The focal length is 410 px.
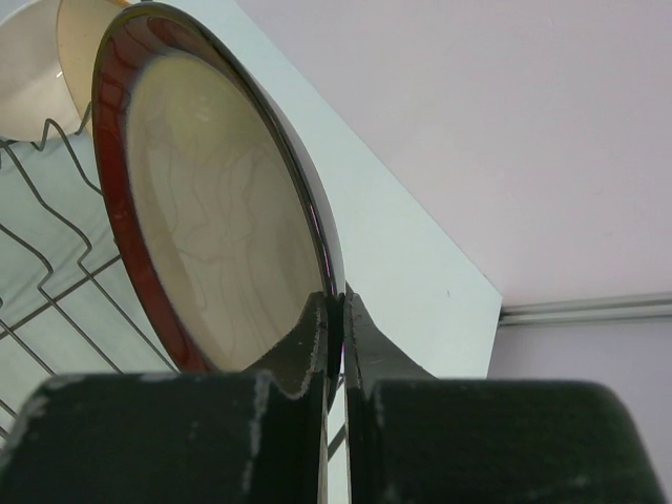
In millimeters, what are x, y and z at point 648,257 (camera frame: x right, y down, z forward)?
(419, 15, 545)

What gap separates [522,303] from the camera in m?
0.74

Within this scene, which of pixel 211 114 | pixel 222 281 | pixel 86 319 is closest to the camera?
pixel 211 114

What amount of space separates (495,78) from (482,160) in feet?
0.37

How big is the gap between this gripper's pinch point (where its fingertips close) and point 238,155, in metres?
0.08

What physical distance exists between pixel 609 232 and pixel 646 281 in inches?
4.64

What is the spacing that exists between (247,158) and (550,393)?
0.16 meters

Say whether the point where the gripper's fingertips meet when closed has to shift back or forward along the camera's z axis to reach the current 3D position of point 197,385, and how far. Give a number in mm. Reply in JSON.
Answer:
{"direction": "back", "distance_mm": 116}

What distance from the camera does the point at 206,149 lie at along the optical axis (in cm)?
19.2

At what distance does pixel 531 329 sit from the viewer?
0.72 metres

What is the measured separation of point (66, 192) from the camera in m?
0.33

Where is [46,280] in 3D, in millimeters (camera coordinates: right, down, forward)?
(-221, 26, 308)

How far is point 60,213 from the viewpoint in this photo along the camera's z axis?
321 mm

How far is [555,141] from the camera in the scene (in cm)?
46.3

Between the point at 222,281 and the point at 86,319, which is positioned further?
the point at 86,319

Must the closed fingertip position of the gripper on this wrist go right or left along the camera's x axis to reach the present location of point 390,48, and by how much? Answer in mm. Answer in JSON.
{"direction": "right", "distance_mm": 58}

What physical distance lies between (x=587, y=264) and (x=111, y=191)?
2.023ft

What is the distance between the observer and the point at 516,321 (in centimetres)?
75.0

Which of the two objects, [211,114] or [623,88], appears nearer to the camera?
[211,114]

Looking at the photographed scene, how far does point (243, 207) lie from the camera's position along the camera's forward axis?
0.623ft

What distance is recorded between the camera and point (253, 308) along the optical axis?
211 mm

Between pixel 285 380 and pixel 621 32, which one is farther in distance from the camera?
pixel 621 32

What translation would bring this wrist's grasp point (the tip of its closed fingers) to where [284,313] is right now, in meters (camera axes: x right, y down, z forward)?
(-0.024, 0.014, 0.043)

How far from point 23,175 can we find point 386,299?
40.8 centimetres

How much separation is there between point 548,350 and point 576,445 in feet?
2.46

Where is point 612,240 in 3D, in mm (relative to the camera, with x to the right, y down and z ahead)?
(370, -8, 546)

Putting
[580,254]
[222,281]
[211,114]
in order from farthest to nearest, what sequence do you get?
1. [580,254]
2. [222,281]
3. [211,114]
